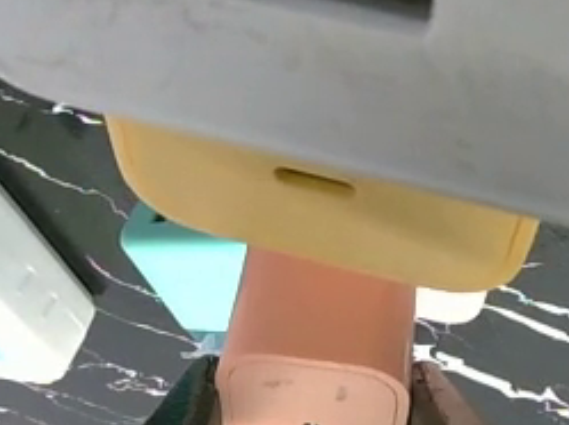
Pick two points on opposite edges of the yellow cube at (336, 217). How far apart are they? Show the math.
Actual size ≈ 4.1 cm
Edge pixels: (121, 165), (522, 263)
Apparent size = √((522 − 121)² + (263 − 165)²) = 413 px
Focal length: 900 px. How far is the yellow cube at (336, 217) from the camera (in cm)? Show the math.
Depth = focal length × actual size / apparent size = 900 × 4.1 / 413 = 8.9 cm
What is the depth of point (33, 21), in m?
0.059
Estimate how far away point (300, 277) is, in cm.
13.3
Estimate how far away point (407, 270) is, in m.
0.091
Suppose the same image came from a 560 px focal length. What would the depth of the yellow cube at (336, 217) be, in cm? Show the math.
Depth = focal length × actual size / apparent size = 560 × 4.1 / 413 = 5.6 cm
